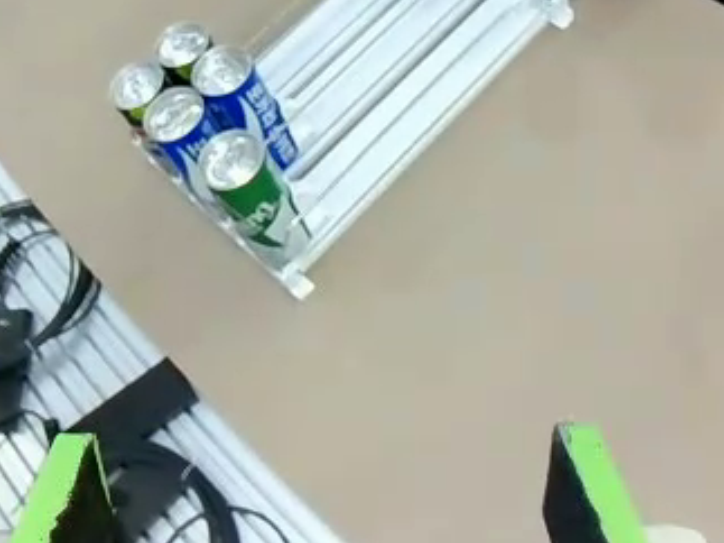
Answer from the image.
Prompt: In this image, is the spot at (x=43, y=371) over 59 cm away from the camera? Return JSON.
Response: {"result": true}

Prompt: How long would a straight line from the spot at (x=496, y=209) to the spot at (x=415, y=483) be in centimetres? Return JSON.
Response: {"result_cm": 23.9}

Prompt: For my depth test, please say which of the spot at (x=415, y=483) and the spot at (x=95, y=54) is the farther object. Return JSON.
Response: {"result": "spot at (x=95, y=54)"}

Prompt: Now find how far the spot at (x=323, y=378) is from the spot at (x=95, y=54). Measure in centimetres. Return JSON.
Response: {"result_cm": 48.9}

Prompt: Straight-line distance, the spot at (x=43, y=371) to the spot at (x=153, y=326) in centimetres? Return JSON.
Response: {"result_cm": 26.4}

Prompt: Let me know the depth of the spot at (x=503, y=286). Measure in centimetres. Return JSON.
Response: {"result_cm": 65.7}

